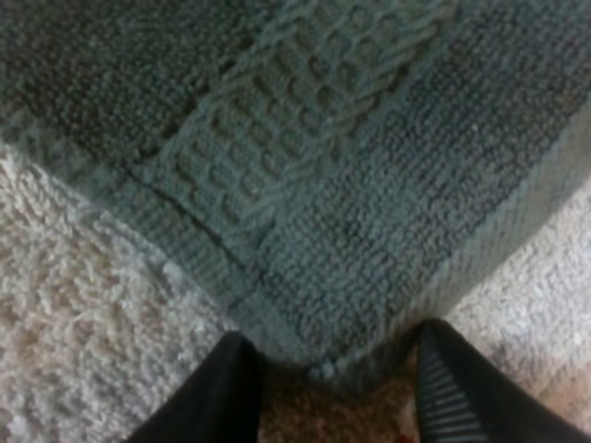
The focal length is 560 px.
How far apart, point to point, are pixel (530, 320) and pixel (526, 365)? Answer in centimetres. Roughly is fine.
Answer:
I get 1 cm.
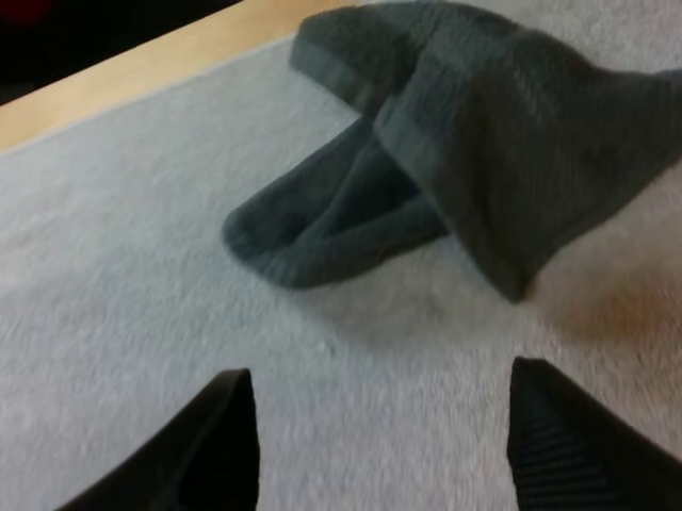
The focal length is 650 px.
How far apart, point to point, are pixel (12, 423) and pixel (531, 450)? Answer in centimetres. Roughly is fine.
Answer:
I get 43 cm.
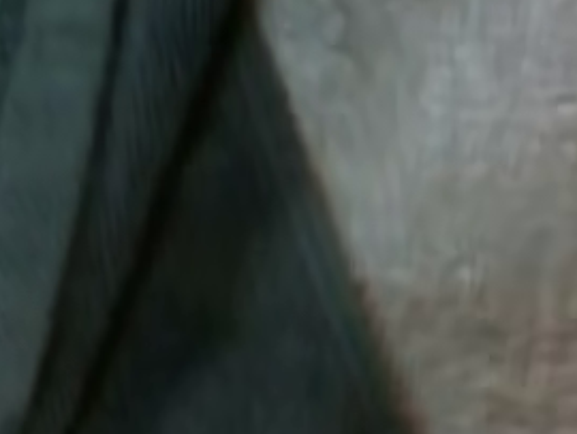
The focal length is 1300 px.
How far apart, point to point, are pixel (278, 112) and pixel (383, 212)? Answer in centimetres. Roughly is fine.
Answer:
I get 3 cm.
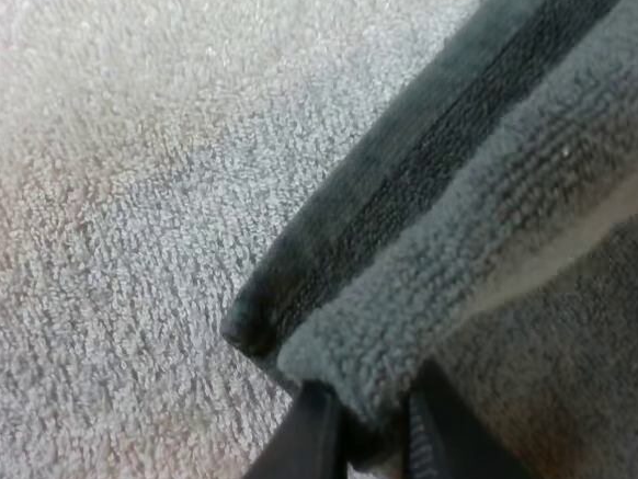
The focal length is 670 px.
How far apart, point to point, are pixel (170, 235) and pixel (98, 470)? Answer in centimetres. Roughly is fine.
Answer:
I get 8 cm.
